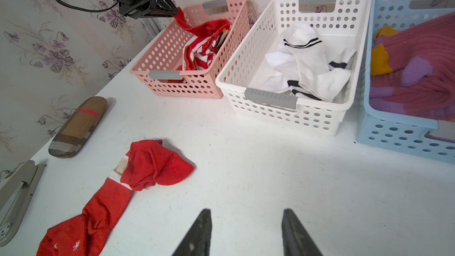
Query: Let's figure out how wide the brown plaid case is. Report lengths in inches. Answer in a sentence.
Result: The brown plaid case has a width of 2.4 inches.
